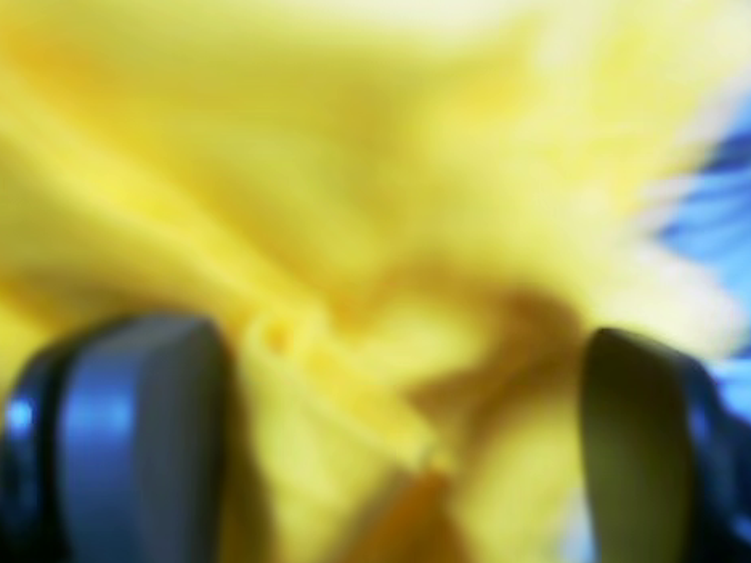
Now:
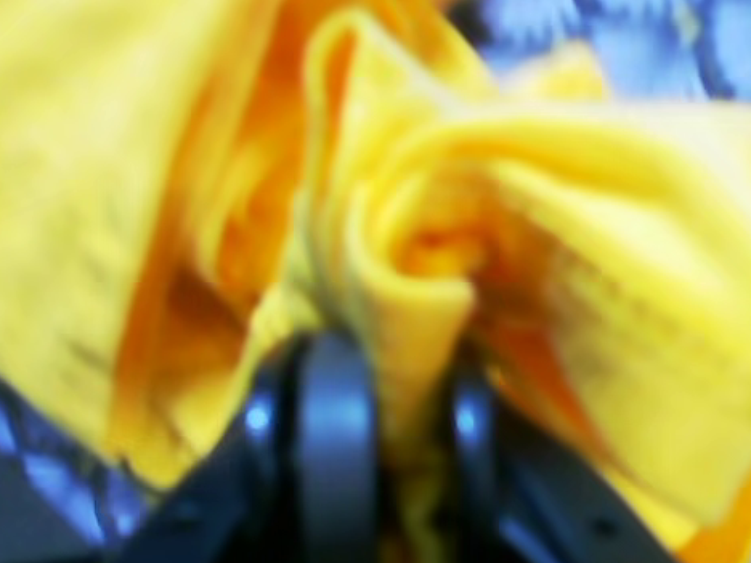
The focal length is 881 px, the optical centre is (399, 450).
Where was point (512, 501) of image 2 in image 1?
on the gripper
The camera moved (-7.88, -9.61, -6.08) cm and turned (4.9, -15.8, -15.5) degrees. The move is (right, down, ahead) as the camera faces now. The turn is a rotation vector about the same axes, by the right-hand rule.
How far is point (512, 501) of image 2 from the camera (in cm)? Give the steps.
Match in image 1: it moves with the camera, so can't triangulate
Estimated depth ≈ 9.1 cm
